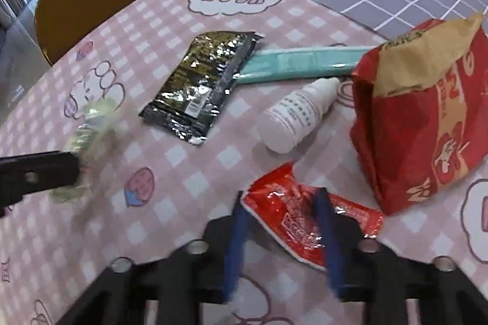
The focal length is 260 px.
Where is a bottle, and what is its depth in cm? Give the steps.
Position in the image: (285, 124)
Edges: (287, 95), (316, 128)
Size in the image = √((316 - 287)² + (128 - 95)²) = 44 px
Physical size ≈ 2.2 cm
Depth = focal length × physical size / size in the image = 260 × 2.2 / 44 = 13.0 cm
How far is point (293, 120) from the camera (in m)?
0.127
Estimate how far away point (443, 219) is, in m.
0.116
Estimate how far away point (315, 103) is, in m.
0.134
